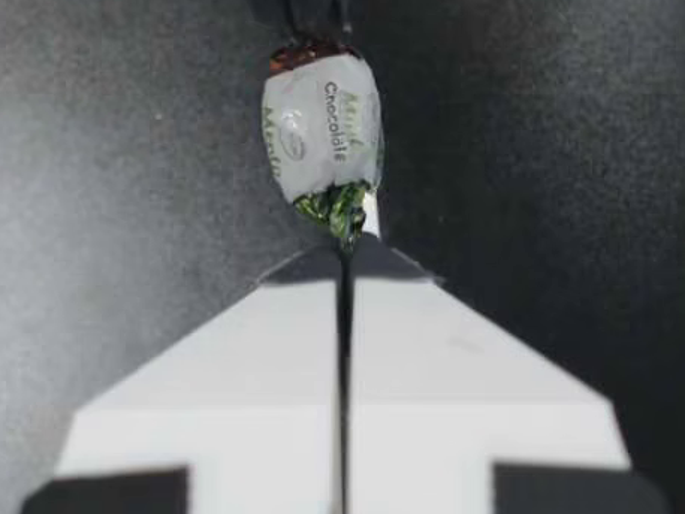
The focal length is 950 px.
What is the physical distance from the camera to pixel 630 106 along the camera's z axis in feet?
1.141

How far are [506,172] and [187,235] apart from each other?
11.9 cm

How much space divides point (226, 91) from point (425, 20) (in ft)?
0.261

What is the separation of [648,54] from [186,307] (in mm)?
193

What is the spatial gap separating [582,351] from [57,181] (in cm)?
20.3

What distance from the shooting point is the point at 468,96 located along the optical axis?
13.92 inches

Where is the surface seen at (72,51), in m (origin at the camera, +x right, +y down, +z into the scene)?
(-0.104, -0.080, 0.369)

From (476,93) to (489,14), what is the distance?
0.104ft

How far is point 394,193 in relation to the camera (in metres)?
0.348

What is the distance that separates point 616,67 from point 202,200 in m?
0.160

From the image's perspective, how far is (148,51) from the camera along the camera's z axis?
0.367 metres

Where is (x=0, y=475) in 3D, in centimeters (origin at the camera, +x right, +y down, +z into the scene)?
(-12.3, 7.9, 34.1)

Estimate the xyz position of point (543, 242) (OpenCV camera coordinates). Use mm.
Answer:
(72, -5, 341)

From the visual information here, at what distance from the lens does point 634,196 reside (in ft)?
1.120

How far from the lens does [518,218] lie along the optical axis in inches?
13.51

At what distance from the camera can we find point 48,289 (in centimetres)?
35.2

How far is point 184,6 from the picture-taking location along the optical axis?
36.9 cm

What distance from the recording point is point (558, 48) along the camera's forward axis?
0.354m
